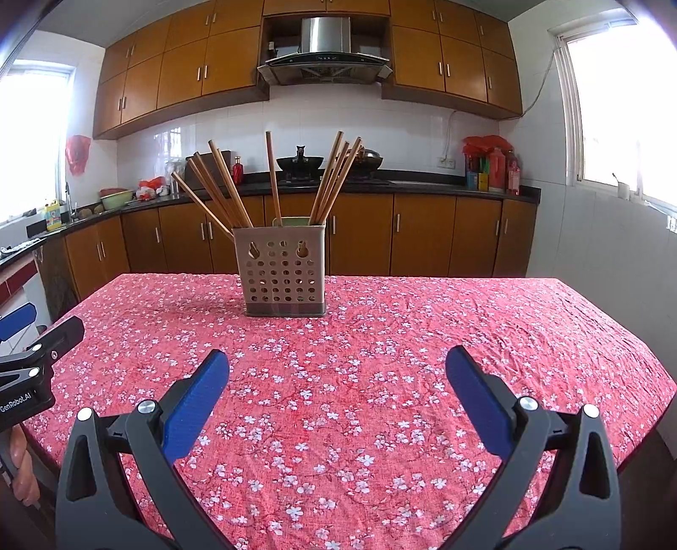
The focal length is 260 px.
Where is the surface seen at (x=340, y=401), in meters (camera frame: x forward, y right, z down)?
(0.246, 0.003, 0.130)

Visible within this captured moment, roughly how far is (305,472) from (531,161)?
7.441ft

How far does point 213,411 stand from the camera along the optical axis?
0.219 meters

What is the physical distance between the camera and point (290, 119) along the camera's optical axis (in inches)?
68.82

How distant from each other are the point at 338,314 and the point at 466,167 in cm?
204.1

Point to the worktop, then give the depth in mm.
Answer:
(444, 339), 342 mm

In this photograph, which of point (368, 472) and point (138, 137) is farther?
point (138, 137)

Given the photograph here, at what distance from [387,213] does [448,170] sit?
3.048 feet

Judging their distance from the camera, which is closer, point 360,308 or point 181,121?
point 360,308

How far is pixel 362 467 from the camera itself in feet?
0.570

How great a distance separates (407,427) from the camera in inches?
8.35

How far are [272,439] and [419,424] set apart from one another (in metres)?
0.138

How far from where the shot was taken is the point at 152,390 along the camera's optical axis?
22.8cm

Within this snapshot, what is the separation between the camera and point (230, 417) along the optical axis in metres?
0.215

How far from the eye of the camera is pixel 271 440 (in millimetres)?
197

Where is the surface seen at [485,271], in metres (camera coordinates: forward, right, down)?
(1.672, 1.066, -0.024)

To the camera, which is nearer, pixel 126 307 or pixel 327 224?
pixel 126 307

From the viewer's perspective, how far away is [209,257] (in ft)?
5.057
